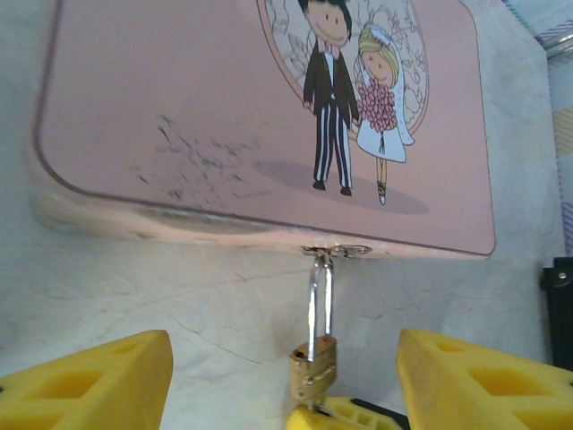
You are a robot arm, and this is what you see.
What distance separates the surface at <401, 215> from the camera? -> Estimated at 16.8 centimeters.
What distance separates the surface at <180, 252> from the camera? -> Estimated at 18.9 centimeters.
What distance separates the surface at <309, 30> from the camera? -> Estimated at 14.8 centimeters.
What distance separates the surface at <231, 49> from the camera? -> Estimated at 12.3 centimeters.
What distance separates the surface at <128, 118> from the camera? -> Estimated at 9.9 centimeters.
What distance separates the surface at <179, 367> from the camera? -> Estimated at 18.1 centimeters.
